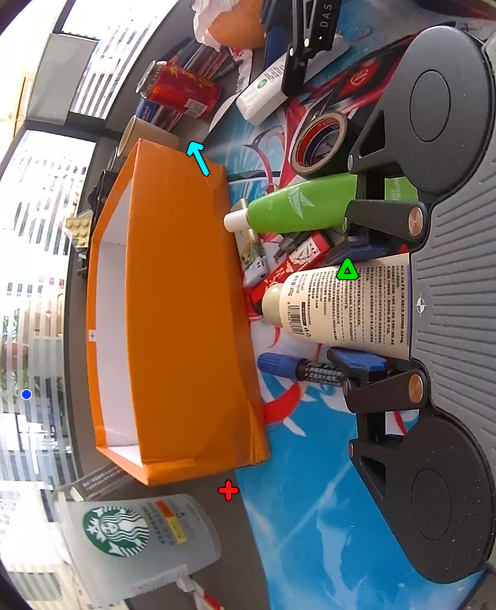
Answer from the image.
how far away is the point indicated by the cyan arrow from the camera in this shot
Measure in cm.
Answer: Around 37 centimeters.
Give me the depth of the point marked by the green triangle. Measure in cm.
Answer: Around 12 centimeters.
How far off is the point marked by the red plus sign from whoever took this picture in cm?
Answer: Around 24 centimeters.
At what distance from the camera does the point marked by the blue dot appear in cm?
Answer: Around 31 centimeters.
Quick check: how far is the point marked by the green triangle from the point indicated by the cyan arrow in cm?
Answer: Around 37 centimeters.
